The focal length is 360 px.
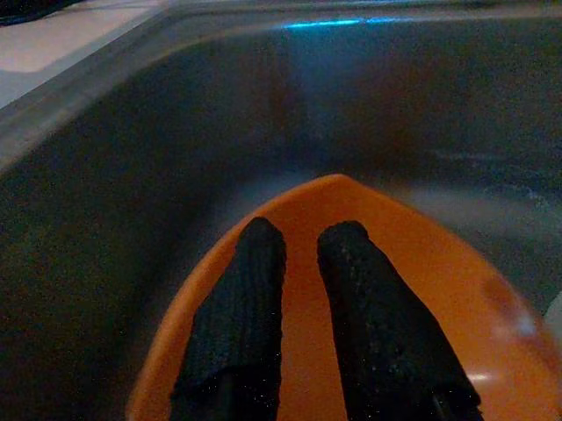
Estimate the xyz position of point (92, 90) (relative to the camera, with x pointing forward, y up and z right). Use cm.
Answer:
(20.2, 6.9, -10.9)

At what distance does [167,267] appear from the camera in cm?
25.7

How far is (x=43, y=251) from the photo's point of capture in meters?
0.17

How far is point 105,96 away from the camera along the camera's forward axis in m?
0.21

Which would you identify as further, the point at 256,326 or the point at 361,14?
the point at 361,14

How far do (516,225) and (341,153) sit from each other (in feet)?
0.53

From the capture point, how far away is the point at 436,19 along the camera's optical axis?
0.770ft

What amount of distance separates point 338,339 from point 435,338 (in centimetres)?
1.9

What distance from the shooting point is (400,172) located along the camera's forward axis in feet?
1.04

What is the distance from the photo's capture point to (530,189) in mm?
293

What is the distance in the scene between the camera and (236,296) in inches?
2.62

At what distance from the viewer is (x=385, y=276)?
70 mm

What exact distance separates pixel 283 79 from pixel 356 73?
5.6 cm

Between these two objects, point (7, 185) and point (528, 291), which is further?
point (528, 291)

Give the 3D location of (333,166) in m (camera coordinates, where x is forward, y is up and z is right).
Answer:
(0.321, 0.039, 0.048)

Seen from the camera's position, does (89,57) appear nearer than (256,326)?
No

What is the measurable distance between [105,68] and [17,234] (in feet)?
0.40

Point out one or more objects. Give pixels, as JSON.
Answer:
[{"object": "plate", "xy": [422, 290]}]
